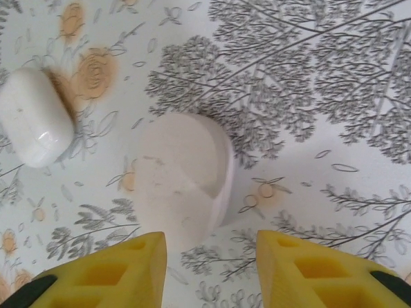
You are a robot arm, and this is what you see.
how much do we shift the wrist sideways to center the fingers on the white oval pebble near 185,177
left: 1.0 cm
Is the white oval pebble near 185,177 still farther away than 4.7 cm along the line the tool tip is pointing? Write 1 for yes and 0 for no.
0
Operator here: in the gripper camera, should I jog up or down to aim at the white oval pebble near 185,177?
up
